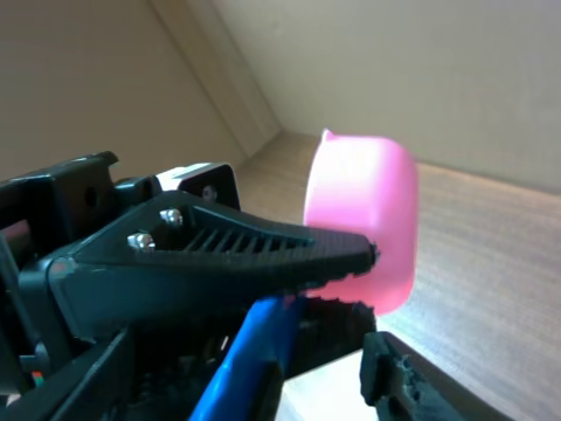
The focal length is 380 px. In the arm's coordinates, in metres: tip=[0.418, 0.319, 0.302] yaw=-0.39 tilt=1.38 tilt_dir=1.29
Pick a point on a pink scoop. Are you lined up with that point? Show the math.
Pink scoop: at (360, 198)
Where the gripper would land if it went straight down: (253, 348)
Error right in the picture ≈ 0.037 m
Error up in the picture ≈ 0.043 m
Picture right, in the arm's axes = (cos(yaw), sin(yaw)) = (cos(-0.39), sin(-0.39)) = (0.925, -0.380)
Picture up, in the arm's axes = (-sin(yaw), cos(yaw)) = (0.380, 0.925)
Move = error right * picture right + error up * picture up = 0.037 * (0.925, -0.380) + 0.043 * (0.380, 0.925) = (0.051, 0.026) m
Goal = tip + move = (0.418, 0.319) + (0.051, 0.026) = (0.469, 0.345) m
Length of the move = sqrt(0.051^2 + 0.026^2) = 0.057 m
Lined up (within 0.02 m)? 0.057 >= 0.02, so no
